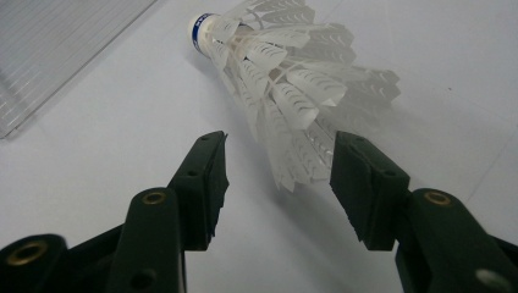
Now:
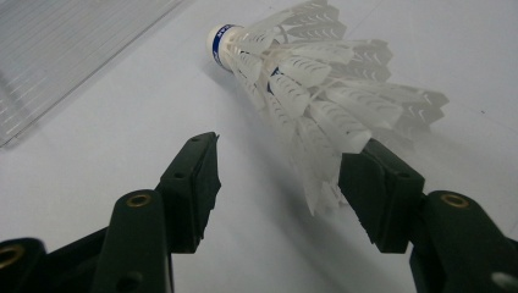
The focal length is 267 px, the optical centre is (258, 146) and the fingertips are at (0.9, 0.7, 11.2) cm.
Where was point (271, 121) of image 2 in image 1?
[242, 105]
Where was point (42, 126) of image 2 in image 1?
[39, 117]
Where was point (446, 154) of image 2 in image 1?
[411, 130]
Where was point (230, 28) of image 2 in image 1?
[207, 17]
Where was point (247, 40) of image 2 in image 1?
[220, 28]
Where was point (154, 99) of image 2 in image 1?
[142, 89]
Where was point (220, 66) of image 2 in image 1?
[202, 54]
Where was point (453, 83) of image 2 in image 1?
[422, 61]
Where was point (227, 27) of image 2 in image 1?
[205, 16]
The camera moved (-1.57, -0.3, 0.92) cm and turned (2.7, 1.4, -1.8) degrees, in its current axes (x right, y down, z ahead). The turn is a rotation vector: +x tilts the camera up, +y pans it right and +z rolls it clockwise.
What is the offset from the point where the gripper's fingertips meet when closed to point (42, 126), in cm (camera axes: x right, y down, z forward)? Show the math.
Same point in image 1: (39, 117)
Lens distortion: small
With the camera's turn undone = (39, 117) rotated by (-2.7, -1.4, 1.8) degrees = (30, 122)
Parallax in x = 30 − 42 = -12 px
Pixels from centre = 30 − 258 = -228 px
Depth = (focal length × move right − pixels from centre × move ahead) ÷ parallax = (267 × (-1.57) − (-228) × 0.92) ÷ (-12) = (-419.19 − (-209.76)) ÷ (-12) = -209.43 ÷ (-12) = 17.5 cm
Right of the camera ≈ -14.4 cm
Down from the camera ≈ -1.3 cm
From the fingertips = (right, down, depth) − fingertips = (-14.4, -1.3, 17.5) − (0.9, 0.7, 11.2) = (-15.3, -2.0, 6.3) cm
Between the fingers? no
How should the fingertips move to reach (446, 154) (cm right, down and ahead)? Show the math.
Same point in image 1: (411, 130)
Lens distortion: small
With the camera's turn undone = (411, 130) rotated by (-2.7, -1.4, 1.8) degrees = (402, 147)
Parallax in x = 402 − 446 = -44 px
Pixels from centre = 402 − 258 = 144 px
Depth = (focal length × move right − pixels from centre × move ahead) ÷ parallax = (267 × (-1.57) − 144 × 0.92) ÷ (-44) = (-419.19 − 132.48) ÷ (-44) = -551.67 ÷ (-44) = 12.5 cm
Right of the camera = (x − centre x) × depth ÷ focal length = (446 − 258) × 12.5 ÷ 267 = 8.8 cm
Down from the camera = (y − centre y) × depth ÷ focal length = (154 − 146) × 12.5 ÷ 267 = 0.4 cm
From the fingertips = (right, down, depth) − fingertips = (8.8, 0.4, 12.5) − (0.9, 0.7, 11.2) = (7.9, -0.3, 1.3) cm
Between the fingers? no
